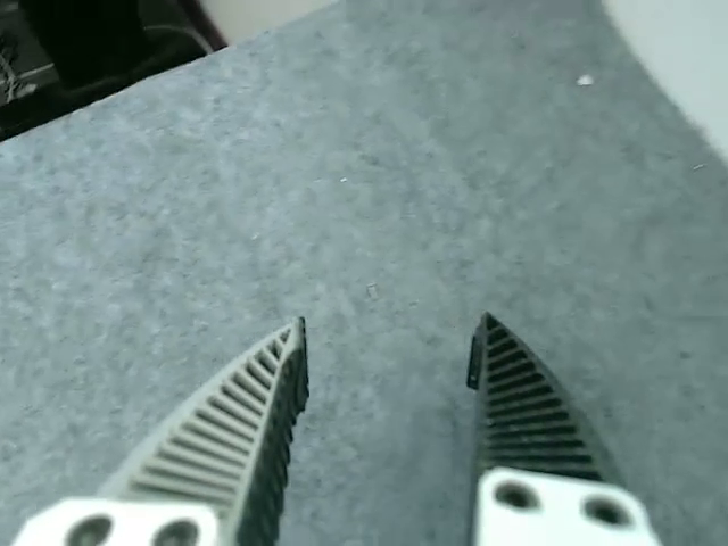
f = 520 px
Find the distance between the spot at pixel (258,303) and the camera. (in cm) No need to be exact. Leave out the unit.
27

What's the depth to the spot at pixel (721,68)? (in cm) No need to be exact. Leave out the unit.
29

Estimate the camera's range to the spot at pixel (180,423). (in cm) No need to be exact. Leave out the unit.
10

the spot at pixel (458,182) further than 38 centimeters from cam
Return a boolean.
False

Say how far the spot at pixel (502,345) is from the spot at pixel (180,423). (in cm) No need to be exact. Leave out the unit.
7

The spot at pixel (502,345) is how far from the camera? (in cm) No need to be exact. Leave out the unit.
12

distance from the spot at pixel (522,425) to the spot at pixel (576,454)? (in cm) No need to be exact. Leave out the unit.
1

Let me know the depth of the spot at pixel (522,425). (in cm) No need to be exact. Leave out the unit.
9

